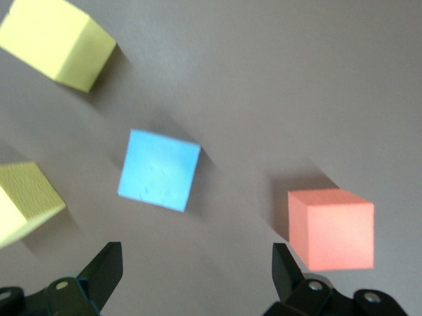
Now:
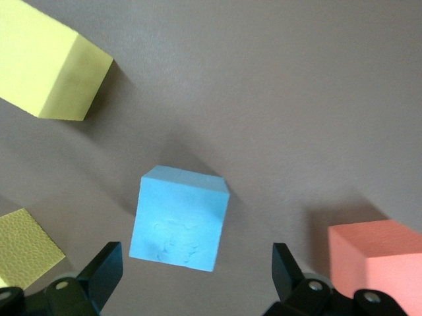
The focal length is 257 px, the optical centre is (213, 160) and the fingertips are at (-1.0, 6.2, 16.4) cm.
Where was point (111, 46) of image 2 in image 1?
[115, 32]
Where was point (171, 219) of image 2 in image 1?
[152, 165]
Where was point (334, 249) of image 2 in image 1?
[291, 210]
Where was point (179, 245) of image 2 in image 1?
[157, 188]
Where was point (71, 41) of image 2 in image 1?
[83, 22]
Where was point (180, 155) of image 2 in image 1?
[166, 124]
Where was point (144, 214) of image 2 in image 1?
[130, 160]
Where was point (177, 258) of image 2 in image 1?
[155, 198]
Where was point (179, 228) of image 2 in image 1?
[158, 173]
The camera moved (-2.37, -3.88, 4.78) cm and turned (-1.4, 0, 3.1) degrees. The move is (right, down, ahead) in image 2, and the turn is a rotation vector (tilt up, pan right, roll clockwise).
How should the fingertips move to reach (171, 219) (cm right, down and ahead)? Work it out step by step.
Same point in image 1: (152, 165)
Lens distortion: small
Corrected for the turn = (152, 165) rotated by (1.4, 0, -3.1) degrees = (152, 162)
Parallax in y = 162 - 219 = -57 px
Pixels from centre = 162 - 160 = 2 px
Depth = (focal length * move down - pixels from centre * move ahead) / parallax = (257 * (-3.88) - 2 * 4.78) / (-57) = (-997.16 - 9.56) / (-57) = -1006.72 / (-57) = 17.7 cm
Right of the camera = (x - centre x) * depth / focal length = (171 - 213) * 17.7 / 257 = -2.9 cm
Down from the camera = (y - centre y) * depth / focal length = (219 - 160) * 17.7 / 257 = 4.1 cm
Offset = (right, down, depth) - fingertips = (-2.9, 4.1, 17.7) - (-1.0, 6.2, 16.4) = (-1.9, -2.1, 1.3) cm
Between the fingers? no
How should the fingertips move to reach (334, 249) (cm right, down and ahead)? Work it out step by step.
Same point in image 1: (291, 210)
Lens distortion: small
Corrected for the turn = (291, 210) rotated by (1.4, 0, -3.1) degrees = (293, 199)
Parallax in y = 199 - 249 = -50 px
Pixels from centre = 199 - 160 = 39 px
Depth = (focal length * move down - pixels from centre * move ahead) / parallax = (257 * (-3.88) - 39 * 4.78) / (-50) = (-997.16 - 186.42) / (-50) = -1183.58 / (-50) = 23.7 cm
Right of the camera ≈ 11.3 cm
Down from the camera ≈ 8.3 cm
Offset = (right, down, depth) - fingertips = (11.3, 8.3, 23.7) - (-1.0, 6.2, 16.4) = (12.3, 2.1, 7.3) cm
Between the fingers? no
